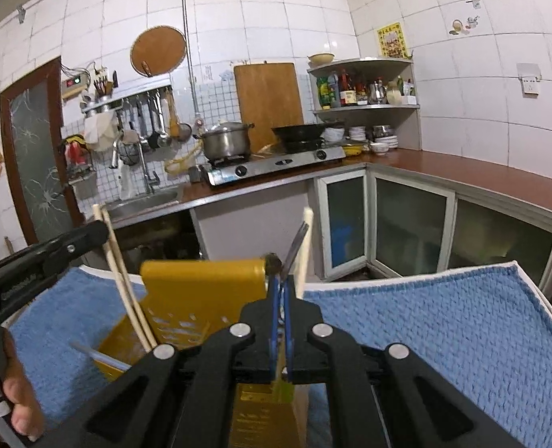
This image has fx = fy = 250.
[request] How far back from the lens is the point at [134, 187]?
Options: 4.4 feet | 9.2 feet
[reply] 4.4 feet
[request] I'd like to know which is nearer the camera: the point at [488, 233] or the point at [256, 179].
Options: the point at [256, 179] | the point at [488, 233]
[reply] the point at [488, 233]
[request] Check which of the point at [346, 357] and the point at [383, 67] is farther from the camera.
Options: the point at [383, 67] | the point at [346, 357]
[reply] the point at [383, 67]
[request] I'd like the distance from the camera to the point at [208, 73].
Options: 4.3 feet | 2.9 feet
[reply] 4.3 feet
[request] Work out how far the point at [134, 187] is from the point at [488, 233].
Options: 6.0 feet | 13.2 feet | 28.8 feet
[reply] 6.0 feet
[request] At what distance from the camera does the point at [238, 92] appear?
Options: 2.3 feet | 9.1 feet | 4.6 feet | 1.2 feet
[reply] 4.6 feet
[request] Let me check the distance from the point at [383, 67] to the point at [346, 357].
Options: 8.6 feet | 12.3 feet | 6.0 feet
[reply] 6.0 feet
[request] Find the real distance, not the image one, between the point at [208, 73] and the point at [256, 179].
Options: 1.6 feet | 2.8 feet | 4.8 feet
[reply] 2.8 feet
